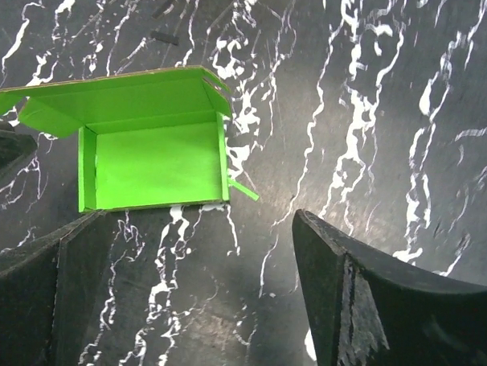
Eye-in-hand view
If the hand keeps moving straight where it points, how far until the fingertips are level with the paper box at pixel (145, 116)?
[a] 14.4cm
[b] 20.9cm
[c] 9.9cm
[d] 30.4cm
a
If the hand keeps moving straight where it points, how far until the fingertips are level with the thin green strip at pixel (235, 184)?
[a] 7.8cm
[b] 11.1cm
b
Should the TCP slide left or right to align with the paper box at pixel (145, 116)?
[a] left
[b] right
a
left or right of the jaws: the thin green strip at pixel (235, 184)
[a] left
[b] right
b
